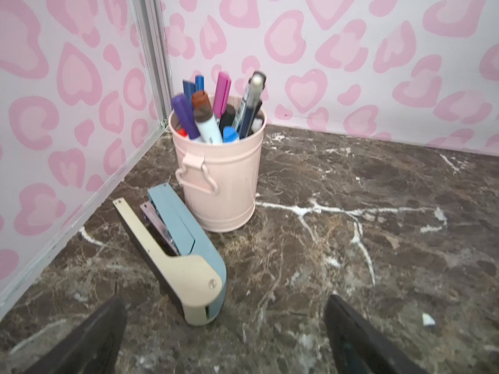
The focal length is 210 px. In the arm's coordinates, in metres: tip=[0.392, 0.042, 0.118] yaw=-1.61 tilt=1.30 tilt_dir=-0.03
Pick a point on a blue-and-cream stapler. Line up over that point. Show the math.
Blue-and-cream stapler: at (190, 273)
Where the gripper would land: (221, 362)
Error right in the image ≈ -0.026 m
Error up in the image ≈ 0.049 m
Image right, in the arm's axes = (cos(yaw), sin(yaw)) = (cos(-1.61), sin(-1.61)) = (-0.039, -0.999)
Image up, in the arm's axes = (-sin(yaw), cos(yaw)) = (0.999, -0.039)
Move = error right * image right + error up * image up = -0.026 * (-0.039, -0.999) + 0.049 * (0.999, -0.039) = (0.050, 0.024) m
New position = tip + move = (0.392, 0.042) + (0.050, 0.024) = (0.442, 0.066) m
Length of the move = sqrt(0.050^2 + 0.024^2) = 0.055 m
Lined up already (within 0.02 m)? 0.055 >= 0.02, so no
